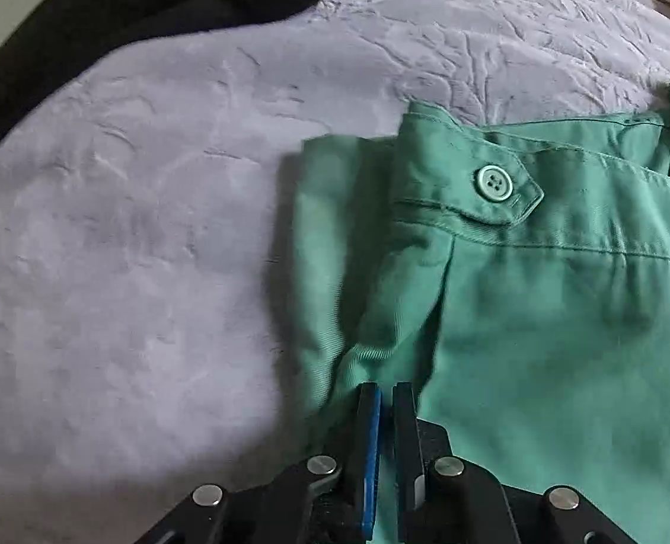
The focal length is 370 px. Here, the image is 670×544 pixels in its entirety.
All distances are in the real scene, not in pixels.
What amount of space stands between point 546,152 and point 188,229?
154 millimetres

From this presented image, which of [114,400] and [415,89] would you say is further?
[415,89]

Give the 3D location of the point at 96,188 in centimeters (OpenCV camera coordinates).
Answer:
(-11.2, -4.0, 14.1)

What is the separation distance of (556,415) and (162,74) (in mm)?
241

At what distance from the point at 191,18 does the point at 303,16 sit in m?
0.09

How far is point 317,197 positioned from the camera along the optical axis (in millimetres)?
133

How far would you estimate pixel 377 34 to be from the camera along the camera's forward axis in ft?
0.51

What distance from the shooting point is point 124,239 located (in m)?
0.14

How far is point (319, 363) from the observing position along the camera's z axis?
112 mm

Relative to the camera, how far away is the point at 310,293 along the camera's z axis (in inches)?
4.69

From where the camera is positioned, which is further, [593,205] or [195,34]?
[195,34]

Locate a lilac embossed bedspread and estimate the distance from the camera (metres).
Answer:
(159, 263), 0.133 metres

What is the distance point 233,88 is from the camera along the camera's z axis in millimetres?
157

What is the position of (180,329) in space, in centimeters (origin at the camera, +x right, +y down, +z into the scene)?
(-5.8, 2.0, 12.5)

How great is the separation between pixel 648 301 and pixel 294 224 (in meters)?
0.15

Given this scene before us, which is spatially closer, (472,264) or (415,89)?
(472,264)

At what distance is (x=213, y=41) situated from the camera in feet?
0.54

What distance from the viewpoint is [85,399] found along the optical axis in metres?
0.11
